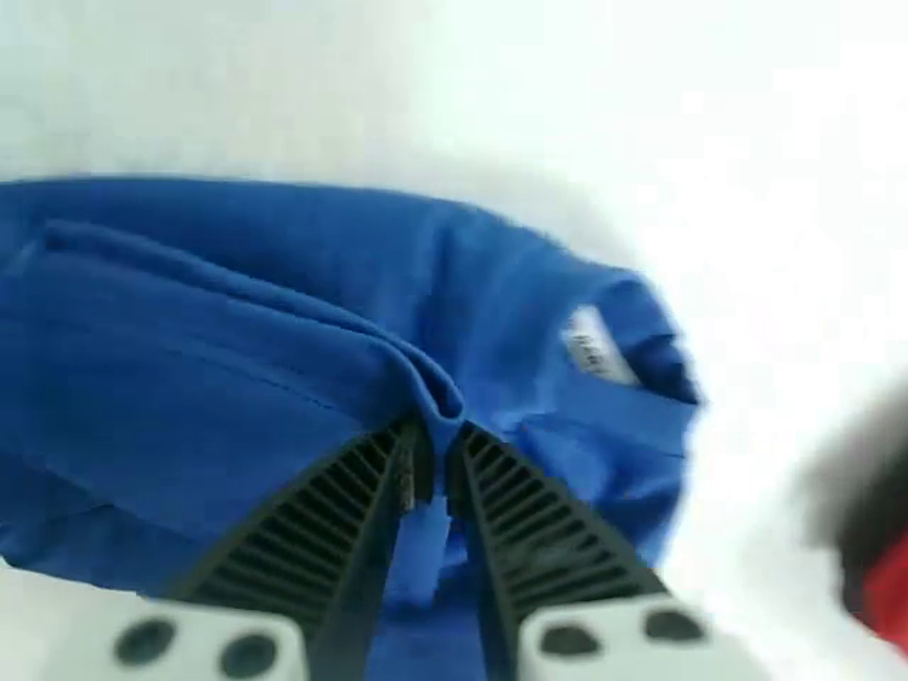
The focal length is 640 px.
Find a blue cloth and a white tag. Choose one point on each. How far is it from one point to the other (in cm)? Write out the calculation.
Blue cloth: at (392, 308), depth ≈ 14.5 cm
White tag: at (598, 355), depth ≈ 16.2 cm
Offset across the image ≈ 5.1 cm
Depth offset = 16.2 − 14.5 = 1.7 cm
Straight-line distance = √(offset across the image² + depth offset²) = √(5.1² + 1.7²) = 5.4 cm
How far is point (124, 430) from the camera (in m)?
0.151
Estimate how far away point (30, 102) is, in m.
0.152
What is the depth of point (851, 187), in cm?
15.6
